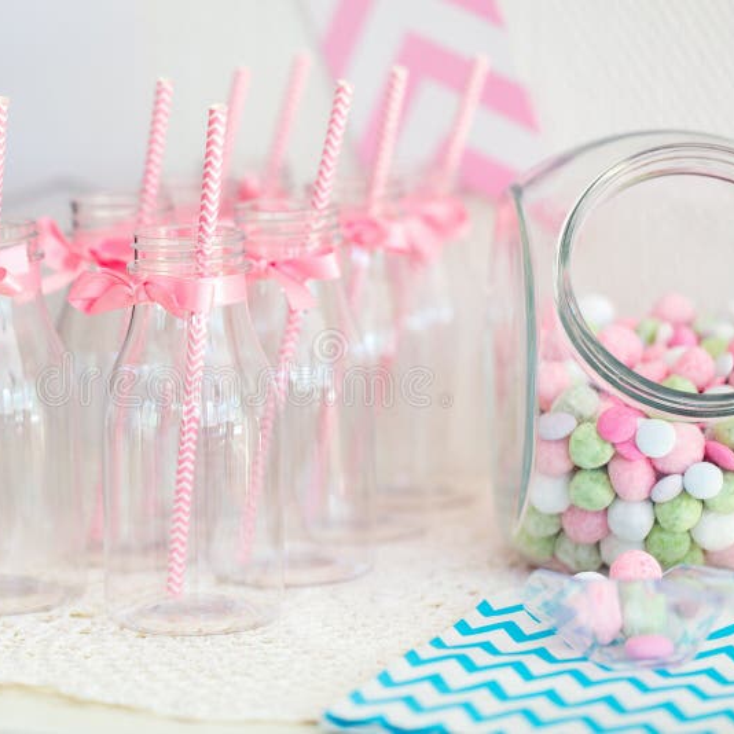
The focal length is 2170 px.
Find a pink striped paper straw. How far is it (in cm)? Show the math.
Pixel: (197, 360)
Edges: (172, 595), (217, 105)
Apparent size = √((217 - 172)² + (595 - 105)²) = 492 px
True size ≈ 18.0 cm
Distance = focal length · true size / apparent size = 2170 · 18.0 / 492 = 79.4 cm
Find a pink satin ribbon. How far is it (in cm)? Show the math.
Pixel: (154, 292)
Edges: (69, 290), (246, 292)
Apparent size = √((246 - 69)² + (292 - 290)²) = 177 px
True size ≈ 6.5 cm
Distance = focal length · true size / apparent size = 2170 · 6.5 / 177 = 79.7 cm
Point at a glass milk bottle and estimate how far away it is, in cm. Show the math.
Pixel: (227, 444)
Edges: (186, 227), (194, 634)
Apparent size = √((194 - 186)² + (634 - 227)²) = 407 px
True size ≈ 15.4 cm
Distance = focal length · true size / apparent size = 2170 · 15.4 / 407 = 82.1 cm
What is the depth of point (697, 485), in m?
0.800
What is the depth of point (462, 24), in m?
1.033
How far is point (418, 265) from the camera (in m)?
0.981
